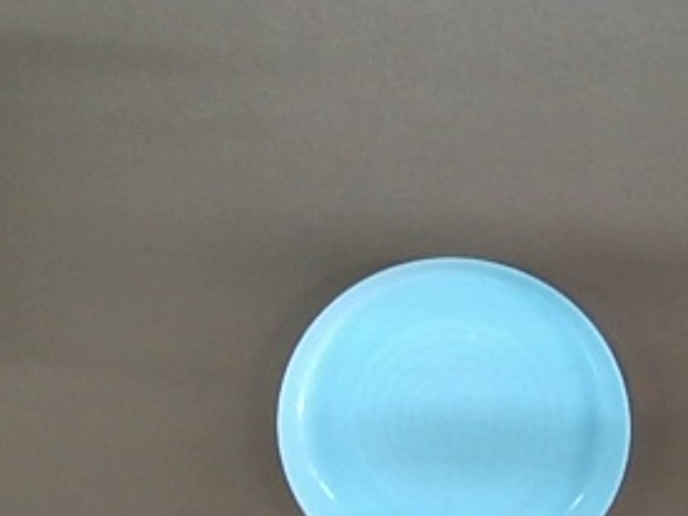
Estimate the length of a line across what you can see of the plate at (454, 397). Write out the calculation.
Real size ≈ 18.6 cm
Opposite edges: (277, 426), (629, 426)
Apparent size = 629 − 277 = 352 px
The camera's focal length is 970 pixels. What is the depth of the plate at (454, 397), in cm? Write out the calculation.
Depth = focal length × real size ÷ apparent size = 970 × 18.6 ÷ 352 = 51.3 cm
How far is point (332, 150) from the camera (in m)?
0.490
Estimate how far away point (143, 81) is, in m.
0.487
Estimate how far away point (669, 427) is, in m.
0.516
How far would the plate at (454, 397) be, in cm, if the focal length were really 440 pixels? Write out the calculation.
Depth = focal length × real size ÷ apparent size = 440 × 18.6 ÷ 352 = 23.3 cm
